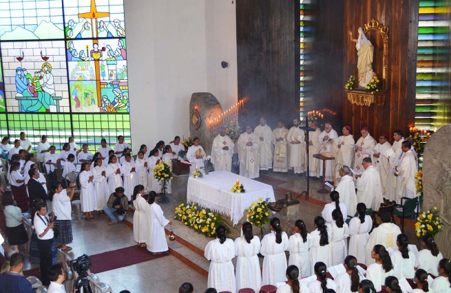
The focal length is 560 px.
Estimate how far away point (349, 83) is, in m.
14.406
